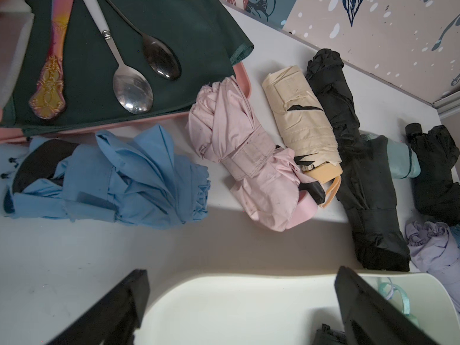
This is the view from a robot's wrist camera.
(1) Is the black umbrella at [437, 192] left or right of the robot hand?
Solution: right
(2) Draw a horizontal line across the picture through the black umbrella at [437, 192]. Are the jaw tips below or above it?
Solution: below
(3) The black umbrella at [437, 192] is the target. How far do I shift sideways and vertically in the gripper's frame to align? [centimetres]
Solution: right: 34.7 centimetres, then down: 11.2 centimetres
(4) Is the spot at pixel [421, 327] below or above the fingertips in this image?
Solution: below
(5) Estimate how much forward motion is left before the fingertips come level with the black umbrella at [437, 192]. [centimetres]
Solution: about 23.0 centimetres
